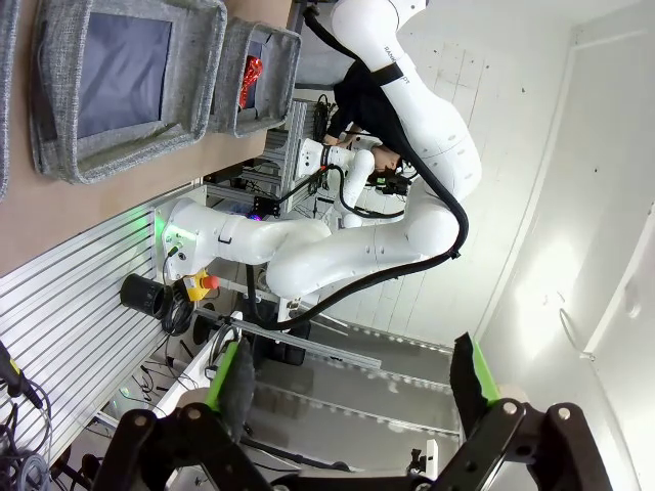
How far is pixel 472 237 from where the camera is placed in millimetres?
3555

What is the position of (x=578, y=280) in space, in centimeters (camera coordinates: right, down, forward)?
(172.9, 20.4, 218.6)

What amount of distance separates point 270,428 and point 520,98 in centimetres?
370.9

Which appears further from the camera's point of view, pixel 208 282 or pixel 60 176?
pixel 208 282

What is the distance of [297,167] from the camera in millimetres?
2004

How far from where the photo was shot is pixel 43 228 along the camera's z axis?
0.35m

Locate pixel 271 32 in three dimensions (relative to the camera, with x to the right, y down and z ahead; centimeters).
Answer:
(-13.1, -48.6, 71.6)

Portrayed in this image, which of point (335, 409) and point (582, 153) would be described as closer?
point (582, 153)

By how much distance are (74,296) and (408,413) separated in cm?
318.1

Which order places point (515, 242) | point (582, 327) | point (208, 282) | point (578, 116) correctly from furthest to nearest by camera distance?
point (515, 242), point (578, 116), point (582, 327), point (208, 282)

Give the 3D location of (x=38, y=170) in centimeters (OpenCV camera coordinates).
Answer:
(-32.3, -9.0, 31.1)

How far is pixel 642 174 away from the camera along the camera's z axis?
1605 millimetres

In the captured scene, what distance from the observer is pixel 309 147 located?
2.00 meters

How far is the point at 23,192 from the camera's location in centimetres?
30.2

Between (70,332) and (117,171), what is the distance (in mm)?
426

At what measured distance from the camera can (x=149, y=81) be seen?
456mm

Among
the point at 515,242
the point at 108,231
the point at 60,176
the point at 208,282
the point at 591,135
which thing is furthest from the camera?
the point at 515,242

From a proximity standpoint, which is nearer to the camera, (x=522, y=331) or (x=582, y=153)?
(x=582, y=153)

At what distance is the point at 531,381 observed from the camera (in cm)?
247.1

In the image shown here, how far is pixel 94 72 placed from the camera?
1.135 ft

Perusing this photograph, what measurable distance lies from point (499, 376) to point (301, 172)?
257.6 cm

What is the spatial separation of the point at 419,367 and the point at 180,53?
3.71 meters

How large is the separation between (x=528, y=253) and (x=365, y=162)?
2125 millimetres
